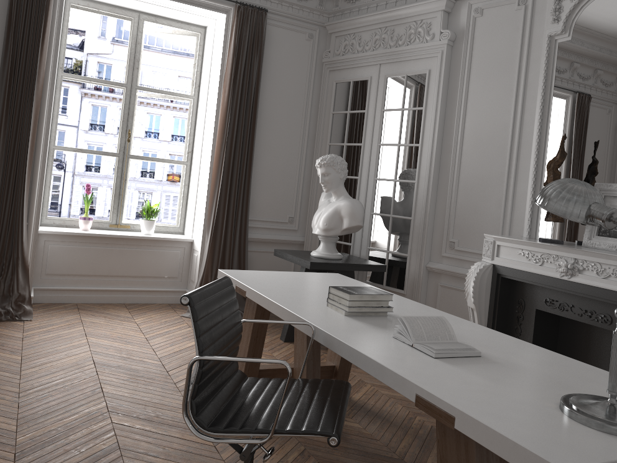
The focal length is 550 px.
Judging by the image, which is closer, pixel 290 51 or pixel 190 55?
pixel 290 51

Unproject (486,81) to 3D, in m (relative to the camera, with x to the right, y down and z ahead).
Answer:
(1.48, -1.25, 4.49)

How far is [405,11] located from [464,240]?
2186mm

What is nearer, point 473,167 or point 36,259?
point 473,167

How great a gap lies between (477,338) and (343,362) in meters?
1.30

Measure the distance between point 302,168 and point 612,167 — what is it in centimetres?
316

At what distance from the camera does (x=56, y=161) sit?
8058 mm

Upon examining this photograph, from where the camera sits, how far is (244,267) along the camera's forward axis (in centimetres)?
563

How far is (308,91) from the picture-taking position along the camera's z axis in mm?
5893

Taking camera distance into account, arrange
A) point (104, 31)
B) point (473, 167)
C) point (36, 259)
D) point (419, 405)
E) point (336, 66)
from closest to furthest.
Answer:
point (419, 405) < point (473, 167) < point (36, 259) < point (336, 66) < point (104, 31)

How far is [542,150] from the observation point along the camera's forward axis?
404cm

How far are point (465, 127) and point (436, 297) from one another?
148 cm

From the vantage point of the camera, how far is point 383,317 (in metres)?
2.69

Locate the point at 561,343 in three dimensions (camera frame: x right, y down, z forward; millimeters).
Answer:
(1744, 769, 3851)

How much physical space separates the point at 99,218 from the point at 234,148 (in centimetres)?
389

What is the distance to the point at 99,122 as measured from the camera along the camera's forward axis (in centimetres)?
828

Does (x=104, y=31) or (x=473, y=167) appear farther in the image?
(x=104, y=31)

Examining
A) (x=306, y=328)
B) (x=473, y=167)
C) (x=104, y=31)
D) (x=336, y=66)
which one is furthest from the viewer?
(x=104, y=31)

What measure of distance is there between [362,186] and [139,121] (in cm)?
463

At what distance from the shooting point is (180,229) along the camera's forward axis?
6.11 meters

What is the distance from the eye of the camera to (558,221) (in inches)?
144

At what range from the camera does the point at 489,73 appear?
4.47 meters

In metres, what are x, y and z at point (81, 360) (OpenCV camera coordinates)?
(-1.56, 0.88, 3.86)
